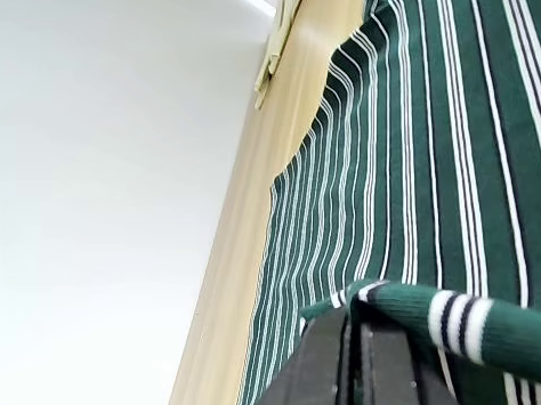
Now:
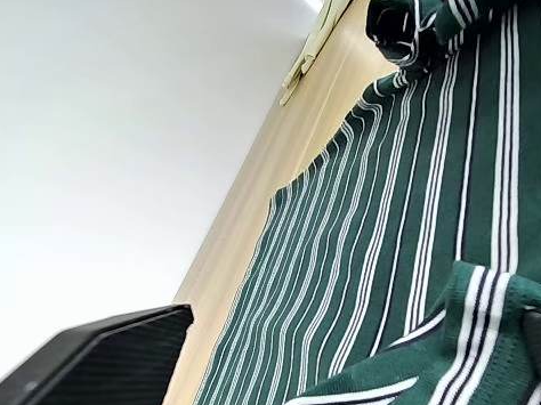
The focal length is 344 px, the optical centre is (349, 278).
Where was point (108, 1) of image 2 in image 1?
[86, 42]
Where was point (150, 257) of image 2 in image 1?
[171, 269]
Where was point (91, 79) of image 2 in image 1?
[86, 116]
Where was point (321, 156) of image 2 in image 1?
[308, 136]
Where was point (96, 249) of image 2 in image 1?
[122, 269]
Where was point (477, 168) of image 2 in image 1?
[440, 90]
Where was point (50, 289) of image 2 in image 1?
[90, 311]
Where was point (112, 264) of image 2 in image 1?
[139, 280]
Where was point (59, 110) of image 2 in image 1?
[64, 149]
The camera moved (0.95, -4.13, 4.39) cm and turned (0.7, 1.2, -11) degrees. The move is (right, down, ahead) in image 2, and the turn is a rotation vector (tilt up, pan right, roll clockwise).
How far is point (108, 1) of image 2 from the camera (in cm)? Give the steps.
In image 1: (86, 42)
Lens distortion: small
With the camera's turn undone = (86, 42) rotated by (-0.7, -1.2, 11) degrees = (127, -2)
Disparity in x = 127 − 108 = 19 px
Pixels from centre = 127 − 349 = -222 px
Depth = (focal length × move right − pixels from centre × move ahead) ÷ disparity = (344 × 0.95 − (-222) × 4.39) ÷ 19 = (326.8 − (-974.58)) ÷ 19 = 1301.38 ÷ 19 = 68.5 cm
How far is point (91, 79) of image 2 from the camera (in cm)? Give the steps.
In image 1: (86, 116)
Lens distortion: small
With the camera's turn undone = (86, 116) rotated by (-0.7, -1.2, 11) degrees = (112, 70)
Disparity in x = 112 − 91 = 21 px
Pixels from centre = 112 − 349 = -237 px
Depth = (focal length × move right − pixels from centre × move ahead) ÷ disparity = (344 × 0.95 − (-237) × 4.39) ÷ 21 = (326.8 − (-1040.43)) ÷ 21 = 1367.23 ÷ 21 = 65.1 cm
